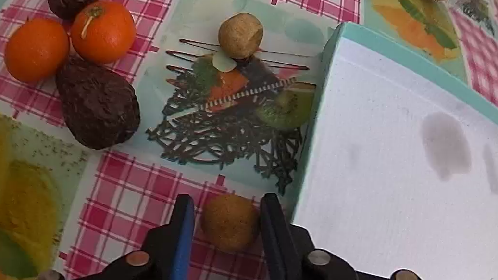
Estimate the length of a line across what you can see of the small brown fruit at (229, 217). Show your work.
Actual size: about 2.6 cm
Endpoints: (229, 193), (229, 253)
Apparent size = 253 - 193 = 60 px
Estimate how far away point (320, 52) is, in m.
0.175
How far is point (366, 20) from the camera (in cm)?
18.4
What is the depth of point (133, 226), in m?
0.132
